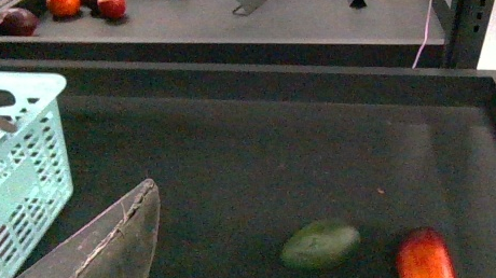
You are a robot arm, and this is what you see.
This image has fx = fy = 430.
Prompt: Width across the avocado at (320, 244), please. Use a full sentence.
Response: Measured across, the avocado at (320, 244) comes to 5.4 cm.

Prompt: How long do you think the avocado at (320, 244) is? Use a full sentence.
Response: In real life, the avocado at (320, 244) is about 9.5 cm long.

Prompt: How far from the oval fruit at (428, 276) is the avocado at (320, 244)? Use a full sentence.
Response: The distance of the avocado at (320, 244) from the oval fruit at (428, 276) is about 12.5 cm.

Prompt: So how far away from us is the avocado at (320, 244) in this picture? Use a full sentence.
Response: Measured from the camera, the avocado at (320, 244) is 50.7 cm away.

